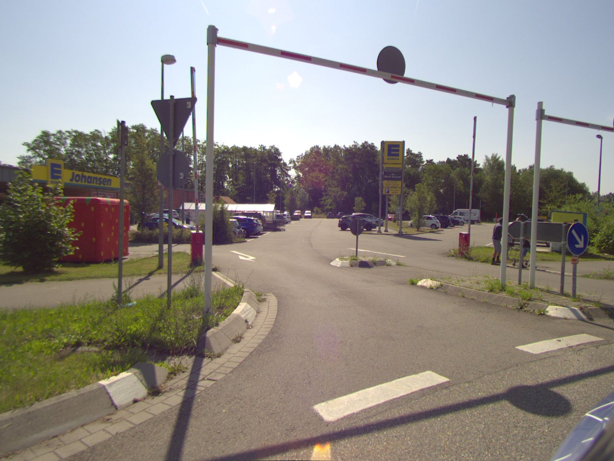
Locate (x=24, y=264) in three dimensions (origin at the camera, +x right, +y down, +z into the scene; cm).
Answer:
(-722, 83, 945)

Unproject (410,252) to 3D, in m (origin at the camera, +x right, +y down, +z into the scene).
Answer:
(4.88, 1.02, 18.19)

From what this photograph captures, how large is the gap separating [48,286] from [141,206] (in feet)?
55.9

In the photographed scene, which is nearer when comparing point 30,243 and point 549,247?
point 30,243

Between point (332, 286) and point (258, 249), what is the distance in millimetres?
11202

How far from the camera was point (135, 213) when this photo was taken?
971 inches

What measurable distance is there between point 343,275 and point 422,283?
2.21 m

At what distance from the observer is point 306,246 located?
21175mm

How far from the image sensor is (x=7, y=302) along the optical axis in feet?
20.7

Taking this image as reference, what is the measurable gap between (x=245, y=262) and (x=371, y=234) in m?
20.7

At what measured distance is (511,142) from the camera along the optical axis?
7.90 metres

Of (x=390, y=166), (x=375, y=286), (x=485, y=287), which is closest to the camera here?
(x=485, y=287)

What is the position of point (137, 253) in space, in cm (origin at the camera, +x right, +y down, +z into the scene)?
(-748, 97, 1652)

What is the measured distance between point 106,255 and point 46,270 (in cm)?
319

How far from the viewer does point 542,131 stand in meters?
7.83

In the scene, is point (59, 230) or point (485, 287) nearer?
point (485, 287)

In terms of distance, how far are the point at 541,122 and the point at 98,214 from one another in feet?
42.8

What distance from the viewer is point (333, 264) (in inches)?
509

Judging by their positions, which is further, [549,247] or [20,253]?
[549,247]

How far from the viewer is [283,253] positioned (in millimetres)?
16955

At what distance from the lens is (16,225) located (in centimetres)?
951

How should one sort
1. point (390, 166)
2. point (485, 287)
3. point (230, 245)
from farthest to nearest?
point (390, 166)
point (230, 245)
point (485, 287)

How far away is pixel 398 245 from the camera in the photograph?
22454mm
